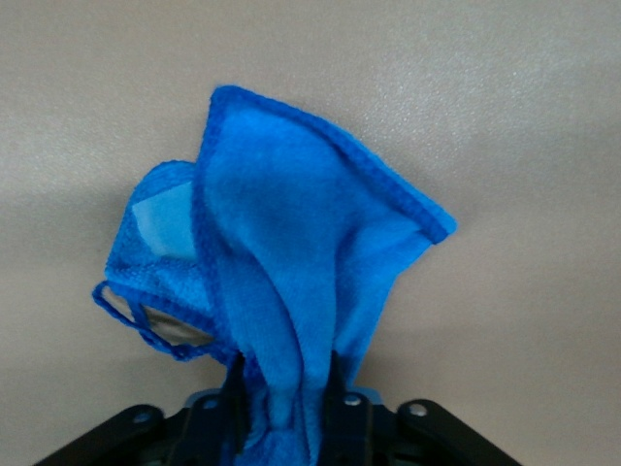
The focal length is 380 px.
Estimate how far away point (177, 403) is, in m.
0.160
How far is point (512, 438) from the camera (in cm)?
16.0
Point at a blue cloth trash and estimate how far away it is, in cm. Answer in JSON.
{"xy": [273, 245], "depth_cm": 12.5}
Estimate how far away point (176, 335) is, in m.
0.150
